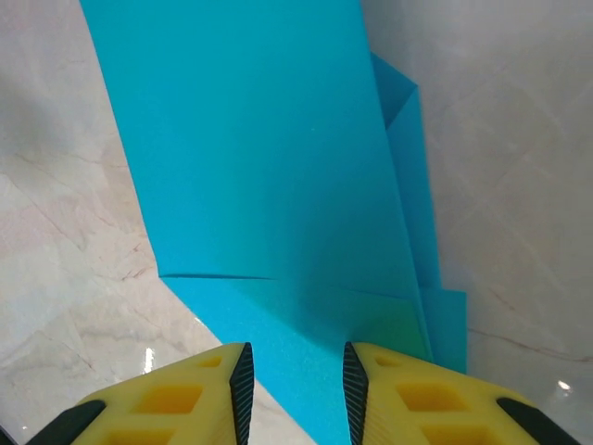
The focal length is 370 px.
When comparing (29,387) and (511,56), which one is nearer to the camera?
(511,56)

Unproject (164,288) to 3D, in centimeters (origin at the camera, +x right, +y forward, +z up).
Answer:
(-4.8, 13.6, -2.4)

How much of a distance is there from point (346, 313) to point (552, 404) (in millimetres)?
48

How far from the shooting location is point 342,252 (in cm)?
8.9

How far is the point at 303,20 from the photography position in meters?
0.08

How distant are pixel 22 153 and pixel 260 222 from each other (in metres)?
0.13

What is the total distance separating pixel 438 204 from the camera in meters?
0.08

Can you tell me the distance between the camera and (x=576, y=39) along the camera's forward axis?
6.1 centimetres

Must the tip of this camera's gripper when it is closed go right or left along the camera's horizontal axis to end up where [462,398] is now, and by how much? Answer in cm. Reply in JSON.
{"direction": "right", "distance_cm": 2.8}

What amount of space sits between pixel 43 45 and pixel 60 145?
0.04 meters

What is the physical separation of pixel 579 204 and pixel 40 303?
0.23 m

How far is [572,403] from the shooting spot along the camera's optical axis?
0.08 m

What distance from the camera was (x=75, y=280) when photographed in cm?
16.8

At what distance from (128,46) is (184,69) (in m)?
0.03

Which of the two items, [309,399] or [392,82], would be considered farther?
[309,399]

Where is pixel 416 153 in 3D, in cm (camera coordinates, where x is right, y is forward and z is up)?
(2.6, 7.7, 1.5)

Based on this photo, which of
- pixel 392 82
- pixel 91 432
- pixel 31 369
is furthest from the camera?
pixel 31 369

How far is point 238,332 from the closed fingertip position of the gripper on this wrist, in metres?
0.03

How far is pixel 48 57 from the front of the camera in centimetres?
13.3

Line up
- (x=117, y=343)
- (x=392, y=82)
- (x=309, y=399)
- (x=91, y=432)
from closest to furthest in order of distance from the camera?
(x=91, y=432), (x=392, y=82), (x=309, y=399), (x=117, y=343)

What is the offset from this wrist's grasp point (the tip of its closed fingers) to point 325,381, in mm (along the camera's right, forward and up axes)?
(8, 13, -11)

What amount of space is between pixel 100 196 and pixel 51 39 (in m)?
0.06

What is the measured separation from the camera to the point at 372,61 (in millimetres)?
77

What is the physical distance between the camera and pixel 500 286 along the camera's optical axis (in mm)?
77

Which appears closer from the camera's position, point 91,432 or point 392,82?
point 91,432

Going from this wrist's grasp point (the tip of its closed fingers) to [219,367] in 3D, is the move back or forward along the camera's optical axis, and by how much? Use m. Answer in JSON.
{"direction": "back", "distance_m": 0.017}

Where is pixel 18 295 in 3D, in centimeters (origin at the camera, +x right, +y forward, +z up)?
(-15.6, 20.6, -4.1)
